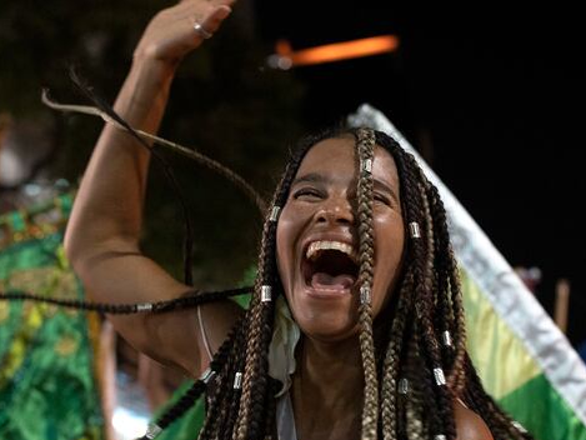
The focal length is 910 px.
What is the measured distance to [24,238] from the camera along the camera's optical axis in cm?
405

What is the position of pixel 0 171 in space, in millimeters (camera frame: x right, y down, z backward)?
(-3926, -642, -12303)

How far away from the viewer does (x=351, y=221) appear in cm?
168

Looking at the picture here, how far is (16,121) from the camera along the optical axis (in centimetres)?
867

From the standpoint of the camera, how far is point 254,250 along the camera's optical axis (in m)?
2.49

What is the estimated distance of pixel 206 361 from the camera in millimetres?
2009

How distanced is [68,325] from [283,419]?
2.47 meters

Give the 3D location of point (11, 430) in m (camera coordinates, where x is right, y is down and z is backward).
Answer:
(-1.23, 0.92, -3.95)

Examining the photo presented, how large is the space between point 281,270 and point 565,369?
1.38 meters

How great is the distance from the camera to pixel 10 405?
400cm

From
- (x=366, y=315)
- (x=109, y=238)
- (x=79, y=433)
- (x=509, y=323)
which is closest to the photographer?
(x=366, y=315)

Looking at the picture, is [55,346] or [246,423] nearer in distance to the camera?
[246,423]

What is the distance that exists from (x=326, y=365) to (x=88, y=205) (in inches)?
31.5

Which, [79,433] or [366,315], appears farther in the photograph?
[79,433]

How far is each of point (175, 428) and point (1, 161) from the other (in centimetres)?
1023

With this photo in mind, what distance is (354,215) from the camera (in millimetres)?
1683

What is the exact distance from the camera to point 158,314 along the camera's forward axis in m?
2.08

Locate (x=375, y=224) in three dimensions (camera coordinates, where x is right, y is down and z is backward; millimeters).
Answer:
(155, 8, -1697)

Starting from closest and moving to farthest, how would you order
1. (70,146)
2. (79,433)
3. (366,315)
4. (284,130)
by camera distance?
(366,315), (79,433), (70,146), (284,130)

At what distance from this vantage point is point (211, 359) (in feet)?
6.41

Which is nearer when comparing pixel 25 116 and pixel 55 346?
pixel 55 346

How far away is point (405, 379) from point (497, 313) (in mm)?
1297

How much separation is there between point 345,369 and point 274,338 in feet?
0.53
